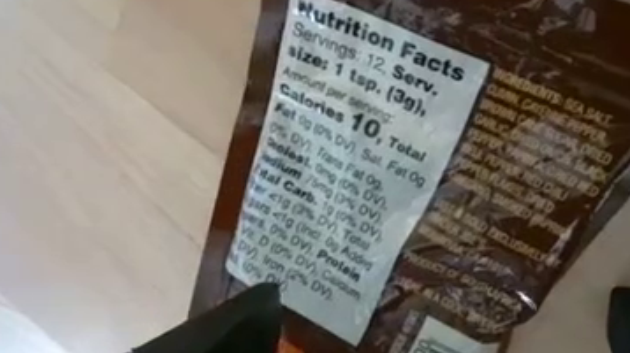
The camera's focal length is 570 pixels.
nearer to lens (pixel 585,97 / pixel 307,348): pixel 585,97
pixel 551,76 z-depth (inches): 3.6
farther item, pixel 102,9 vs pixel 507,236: pixel 102,9
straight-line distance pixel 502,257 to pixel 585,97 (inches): 1.3
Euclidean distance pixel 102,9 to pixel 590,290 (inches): 4.6
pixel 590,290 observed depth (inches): 3.8
